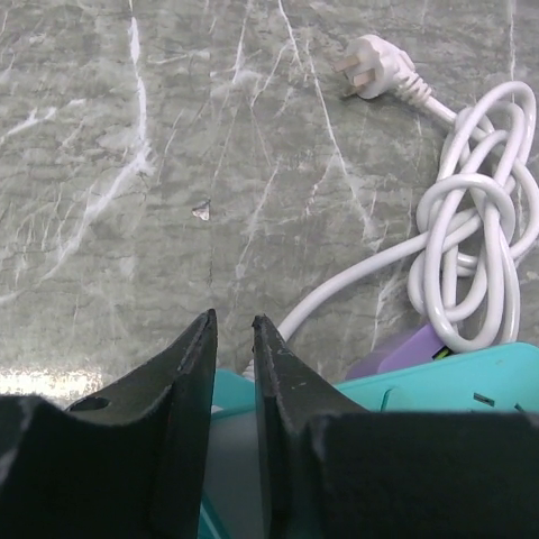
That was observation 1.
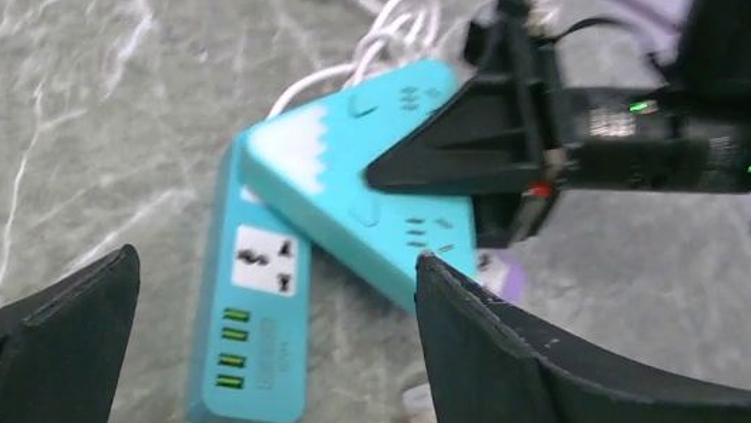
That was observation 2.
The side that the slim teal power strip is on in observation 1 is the right.
